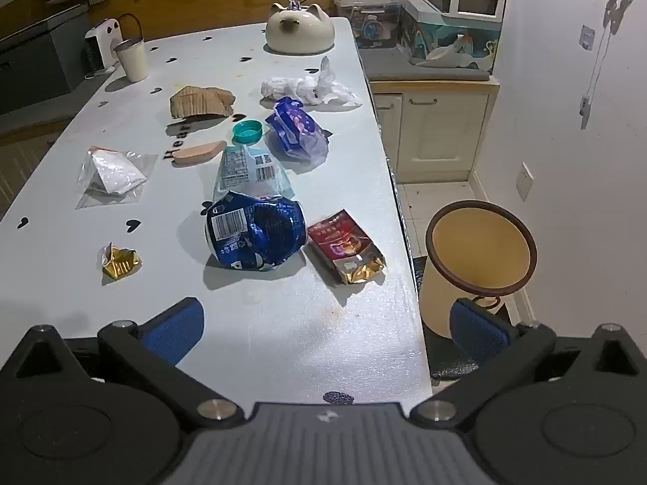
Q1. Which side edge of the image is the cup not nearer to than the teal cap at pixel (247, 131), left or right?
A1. right

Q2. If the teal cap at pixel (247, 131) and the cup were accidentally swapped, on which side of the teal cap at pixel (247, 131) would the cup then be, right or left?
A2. right

